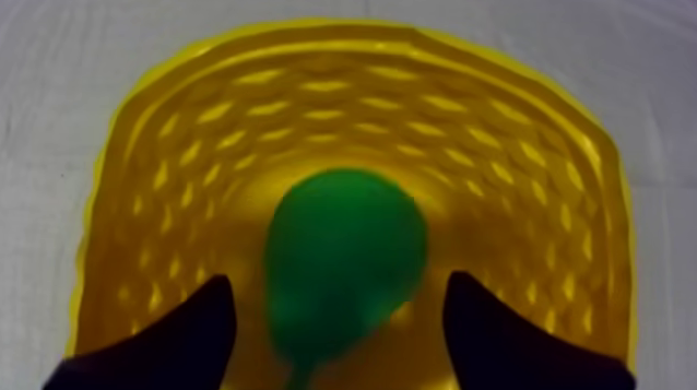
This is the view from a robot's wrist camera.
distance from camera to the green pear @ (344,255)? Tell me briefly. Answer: Approximately 21.3 centimeters.
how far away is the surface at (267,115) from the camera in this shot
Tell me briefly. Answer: It's 17.2 centimeters away.
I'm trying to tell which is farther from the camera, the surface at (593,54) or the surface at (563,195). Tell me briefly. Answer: The surface at (593,54) is the more distant one.
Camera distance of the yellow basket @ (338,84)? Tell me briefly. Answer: About 16.4 centimeters from the camera.
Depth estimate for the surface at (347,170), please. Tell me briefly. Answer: It's 22.4 centimeters away.
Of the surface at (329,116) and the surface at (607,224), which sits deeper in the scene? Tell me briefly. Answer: The surface at (329,116), by depth.
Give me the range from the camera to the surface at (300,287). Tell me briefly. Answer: I'd estimate 20.6 centimeters.
